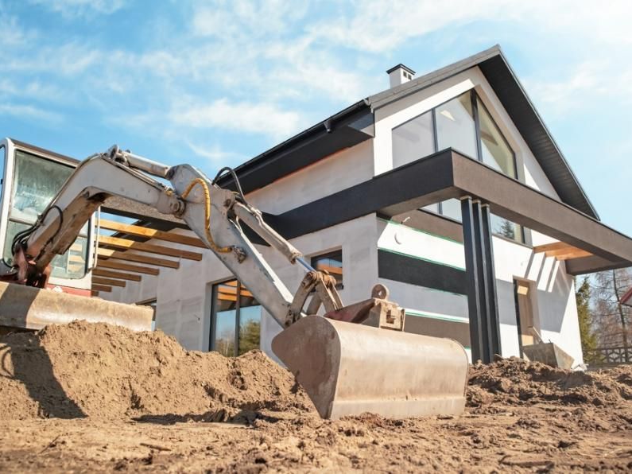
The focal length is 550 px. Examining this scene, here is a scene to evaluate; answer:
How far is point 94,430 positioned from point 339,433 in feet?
5.68

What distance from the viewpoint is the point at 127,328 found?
6.25 meters

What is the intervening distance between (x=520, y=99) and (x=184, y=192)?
11.8 m

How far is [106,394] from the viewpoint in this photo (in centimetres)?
528

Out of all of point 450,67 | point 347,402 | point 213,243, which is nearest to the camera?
point 347,402

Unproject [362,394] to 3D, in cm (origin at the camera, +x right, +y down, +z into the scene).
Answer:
(33, 112, 388)

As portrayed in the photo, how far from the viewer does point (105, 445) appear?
10.4 feet

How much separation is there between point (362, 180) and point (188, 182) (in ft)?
19.7

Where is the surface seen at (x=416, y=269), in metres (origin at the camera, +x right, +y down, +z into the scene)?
(2.00, 0.64, 10.98)

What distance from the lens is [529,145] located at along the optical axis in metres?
15.9

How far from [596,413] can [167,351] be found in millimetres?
4311

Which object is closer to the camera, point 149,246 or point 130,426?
point 130,426

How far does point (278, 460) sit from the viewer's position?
2.71 metres

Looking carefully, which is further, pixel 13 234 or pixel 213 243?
pixel 13 234

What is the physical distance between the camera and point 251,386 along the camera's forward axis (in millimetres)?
6094

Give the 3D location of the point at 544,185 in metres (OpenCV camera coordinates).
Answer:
(6.74, -1.52, 16.32)

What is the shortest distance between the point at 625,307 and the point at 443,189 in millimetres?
29433

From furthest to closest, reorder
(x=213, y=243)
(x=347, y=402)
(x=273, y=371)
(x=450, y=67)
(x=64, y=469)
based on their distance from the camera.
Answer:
(x=450, y=67) > (x=273, y=371) > (x=213, y=243) > (x=347, y=402) > (x=64, y=469)

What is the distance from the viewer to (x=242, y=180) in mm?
13047

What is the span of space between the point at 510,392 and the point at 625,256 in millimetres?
9614

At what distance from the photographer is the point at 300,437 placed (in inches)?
125

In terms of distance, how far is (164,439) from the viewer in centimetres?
340

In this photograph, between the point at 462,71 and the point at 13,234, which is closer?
the point at 13,234
